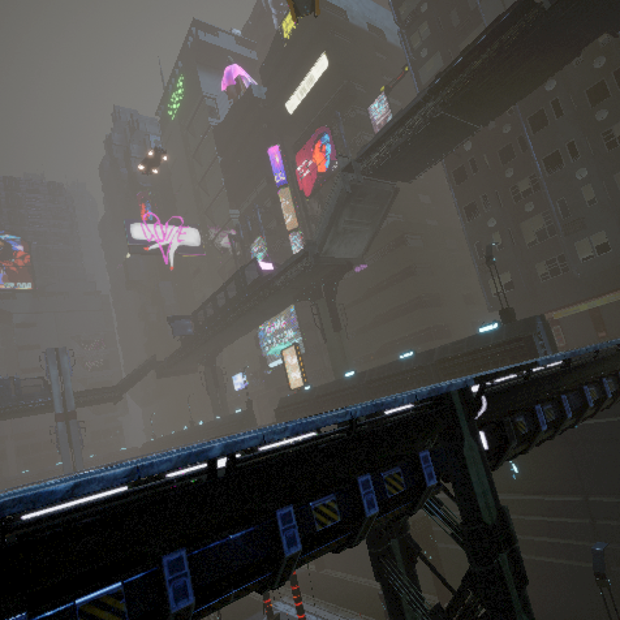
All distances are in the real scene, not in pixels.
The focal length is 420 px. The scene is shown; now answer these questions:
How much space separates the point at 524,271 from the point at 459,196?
7641mm

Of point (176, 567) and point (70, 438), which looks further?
point (70, 438)

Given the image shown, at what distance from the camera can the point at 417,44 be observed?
116ft

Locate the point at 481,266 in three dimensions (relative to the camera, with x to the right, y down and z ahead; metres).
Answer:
(12.55, -3.07, 30.66)

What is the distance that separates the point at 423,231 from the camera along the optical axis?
4079 centimetres

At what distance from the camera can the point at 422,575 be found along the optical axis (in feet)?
79.1

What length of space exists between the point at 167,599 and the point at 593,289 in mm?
30253

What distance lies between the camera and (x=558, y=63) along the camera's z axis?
22.1 m

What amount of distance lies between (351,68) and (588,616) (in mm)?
48005

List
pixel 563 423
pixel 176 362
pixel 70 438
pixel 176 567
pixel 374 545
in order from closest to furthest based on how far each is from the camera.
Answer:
pixel 176 567 → pixel 374 545 → pixel 563 423 → pixel 70 438 → pixel 176 362

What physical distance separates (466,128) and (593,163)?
7763 millimetres

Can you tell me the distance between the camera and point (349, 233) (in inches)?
1267

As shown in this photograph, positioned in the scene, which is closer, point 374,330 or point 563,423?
point 563,423

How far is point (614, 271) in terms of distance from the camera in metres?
25.7

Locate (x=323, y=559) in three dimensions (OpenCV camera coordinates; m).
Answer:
(1.12, 19.87, 31.49)

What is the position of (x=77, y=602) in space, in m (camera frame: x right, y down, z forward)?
(-2.08, 2.63, 3.55)

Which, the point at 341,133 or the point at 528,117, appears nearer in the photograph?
the point at 528,117

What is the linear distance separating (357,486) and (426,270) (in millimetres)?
36376

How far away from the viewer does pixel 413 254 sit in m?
38.6

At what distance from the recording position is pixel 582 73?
27107 mm

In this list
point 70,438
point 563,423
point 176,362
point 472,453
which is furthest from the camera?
point 176,362

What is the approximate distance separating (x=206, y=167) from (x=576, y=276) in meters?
68.4

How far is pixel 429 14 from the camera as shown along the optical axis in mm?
34178
